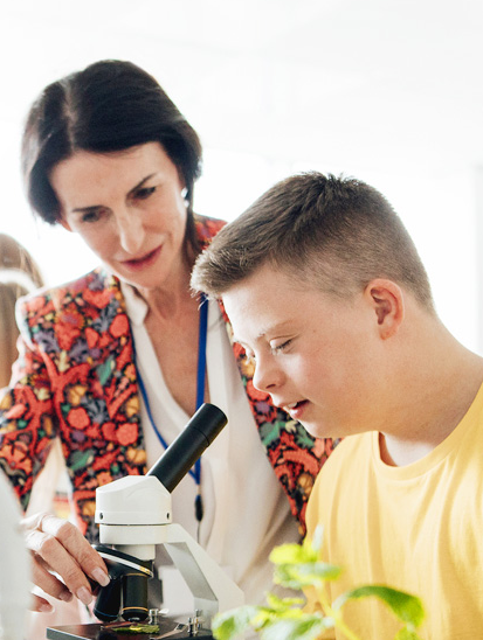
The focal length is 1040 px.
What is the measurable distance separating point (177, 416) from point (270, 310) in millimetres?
512

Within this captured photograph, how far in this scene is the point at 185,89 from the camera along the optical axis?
5.76 meters

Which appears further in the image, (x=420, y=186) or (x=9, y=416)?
(x=420, y=186)

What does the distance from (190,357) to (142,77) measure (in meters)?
0.44

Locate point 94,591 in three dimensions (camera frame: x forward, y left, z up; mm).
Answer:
(1171, 168, -310)

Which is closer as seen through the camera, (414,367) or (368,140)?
(414,367)

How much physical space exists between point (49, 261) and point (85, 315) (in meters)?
4.01

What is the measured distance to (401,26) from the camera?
193 inches

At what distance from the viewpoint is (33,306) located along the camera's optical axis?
1647 millimetres

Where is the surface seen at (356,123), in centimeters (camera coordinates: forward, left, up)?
(624, -67, 115)

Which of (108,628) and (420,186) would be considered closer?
(108,628)

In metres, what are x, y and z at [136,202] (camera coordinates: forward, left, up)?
(1.55, 0.15, 0.17)

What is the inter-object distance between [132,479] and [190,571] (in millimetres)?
149

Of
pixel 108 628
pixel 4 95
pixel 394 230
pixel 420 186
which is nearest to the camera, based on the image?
pixel 108 628

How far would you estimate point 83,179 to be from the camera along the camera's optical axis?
60.3 inches

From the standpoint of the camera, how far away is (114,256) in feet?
5.15

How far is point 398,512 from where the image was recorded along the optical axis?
48.7 inches

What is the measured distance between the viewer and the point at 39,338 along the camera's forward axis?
1620mm

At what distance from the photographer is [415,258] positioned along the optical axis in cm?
128

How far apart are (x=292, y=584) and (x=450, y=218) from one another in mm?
7340

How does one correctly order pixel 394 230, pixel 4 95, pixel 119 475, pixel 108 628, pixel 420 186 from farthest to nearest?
pixel 420 186
pixel 4 95
pixel 119 475
pixel 394 230
pixel 108 628

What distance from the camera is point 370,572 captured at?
1.27 metres

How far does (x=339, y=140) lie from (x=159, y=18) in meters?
2.05
